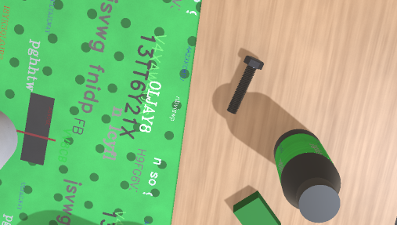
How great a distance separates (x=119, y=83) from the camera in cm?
41.1

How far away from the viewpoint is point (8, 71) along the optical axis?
0.417 meters

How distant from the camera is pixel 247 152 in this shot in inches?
16.42

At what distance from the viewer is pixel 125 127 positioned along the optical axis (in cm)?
42.2

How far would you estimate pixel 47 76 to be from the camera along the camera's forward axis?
0.415m

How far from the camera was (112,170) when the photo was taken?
0.435 metres

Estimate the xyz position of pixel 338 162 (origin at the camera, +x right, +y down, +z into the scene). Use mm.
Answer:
(135, 49, 412)

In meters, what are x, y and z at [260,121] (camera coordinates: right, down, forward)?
(0.059, 0.009, 0.408)

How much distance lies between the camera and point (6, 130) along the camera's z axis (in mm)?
411

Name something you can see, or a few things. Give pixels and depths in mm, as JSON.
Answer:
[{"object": "block", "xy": [257, 218], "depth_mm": 417}, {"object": "bolt", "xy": [244, 82], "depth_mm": 388}, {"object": "bottle", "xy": [308, 175], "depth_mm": 321}]

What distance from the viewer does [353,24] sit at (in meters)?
0.378
